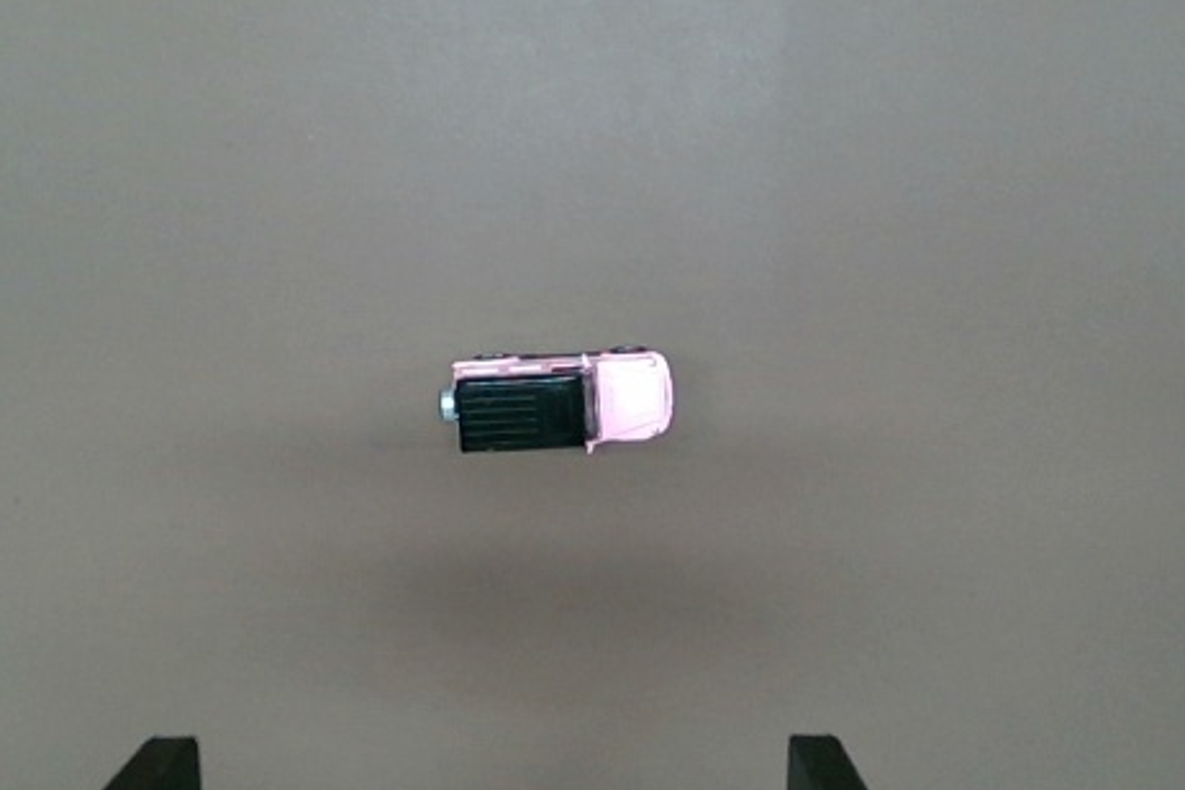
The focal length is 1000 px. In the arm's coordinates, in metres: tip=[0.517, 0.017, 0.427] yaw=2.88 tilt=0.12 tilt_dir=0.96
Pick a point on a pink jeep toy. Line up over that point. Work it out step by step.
Pink jeep toy: pixel (588, 401)
Where the gripper would land: (571, 335)
Error right in the image ≈ 0.010 m
Error up in the image ≈ -0.030 m
Image right, in the arm's axes = (cos(yaw), sin(yaw)) = (cos(2.88), sin(2.88)) = (-0.966, 0.259)
Image up, in the arm's axes = (-sin(yaw), cos(yaw)) = (-0.259, -0.966)
Move = error right × image right + error up × image up = 0.010 × (-0.966, 0.259) + (-0.030) × (-0.259, -0.966) = (-0.002, 0.032) m
Goal = tip + move = (0.517, 0.017) + (-0.002, 0.032) = (0.515, 0.049) m
Distance to move = √((-0.002)² + 0.032²) = 0.032 m
Lined up to begin with (within 0.02 m)? 0.032 ≥ 0.02, so no
